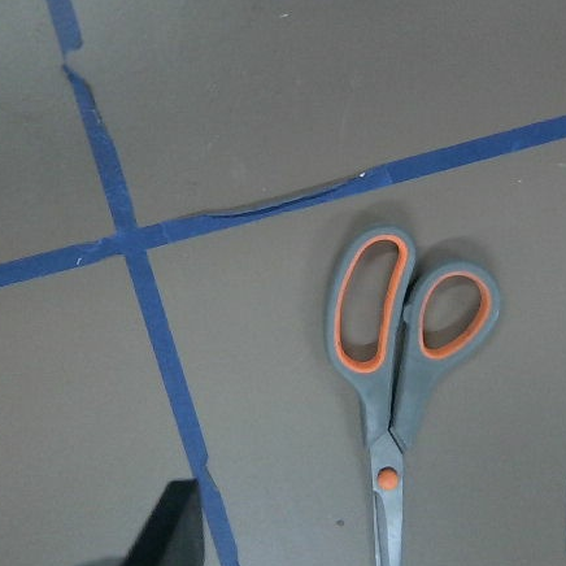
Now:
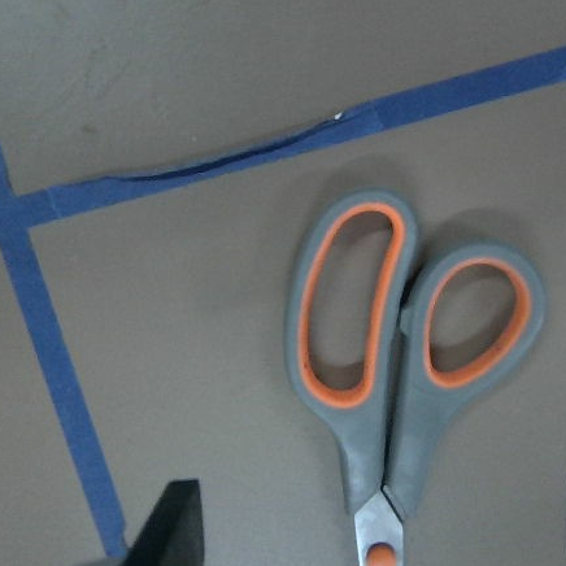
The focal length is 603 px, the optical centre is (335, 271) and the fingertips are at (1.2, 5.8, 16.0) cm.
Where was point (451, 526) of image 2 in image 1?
[436, 456]
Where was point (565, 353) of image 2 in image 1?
[514, 336]
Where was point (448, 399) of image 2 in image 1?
[435, 367]
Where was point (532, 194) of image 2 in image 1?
[493, 227]
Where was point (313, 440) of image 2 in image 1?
[342, 396]
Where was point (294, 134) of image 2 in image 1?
[332, 186]
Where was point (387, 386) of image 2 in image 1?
[394, 358]
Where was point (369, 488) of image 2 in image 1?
[380, 428]
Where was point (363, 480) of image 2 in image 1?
[376, 422]
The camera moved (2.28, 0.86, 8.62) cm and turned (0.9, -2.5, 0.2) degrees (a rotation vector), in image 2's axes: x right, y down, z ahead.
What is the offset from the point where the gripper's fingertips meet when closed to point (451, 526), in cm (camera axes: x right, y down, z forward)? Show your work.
Same point in image 1: (436, 456)
Lens distortion: small
Corrected for the turn = (436, 456) rotated by (-0.9, 2.5, -0.2) degrees = (465, 468)
Disparity in y = 468 - 526 = -58 px
Pixels from centre = 468 - 271 = 197 px
Depth = (focal length * move down - pixels from centre * move ahead) / disparity = (603 * 0.86 - 197 * 8.62) / (-58) = (518.58 - 1698.14) / (-58) = -1179.56 / (-58) = 20.3 cm
Right of the camera = (x - centre x) * depth / focal length = (451 - 335) * 20.3 / 603 = 3.9 cm
Down from the camera = (y - centre y) * depth / focal length = (526 - 271) * 20.3 / 603 = 8.6 cm
From the fingertips = (right, down, depth) - fingertips = (3.9, 8.6, 20.3) - (1.2, 5.8, 16.0) = (2.7, 2.8, 4.3) cm
If I closed now, would that point be between the fingertips? no
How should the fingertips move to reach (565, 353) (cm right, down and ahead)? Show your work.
Same point in image 1: (514, 336)
Lens distortion: small, but the point shifts too little to triangulate reliably
Depth ≈ 19.9 cm
Right of the camera = (x - centre x) * depth / focal length = (565 - 335) * 19.9 / 603 = 7.6 cm
Down from the camera = (y - centre y) * depth / focal length = (353 - 271) * 19.9 / 603 = 2.7 cm
From the fingertips = (right, down, depth) - fingertips = (7.6, 2.7, 19.9) - (1.2, 5.8, 16.0) = (6.4, -3.1, 3.9) cm
If I closed now, would that point be between the fingertips? no
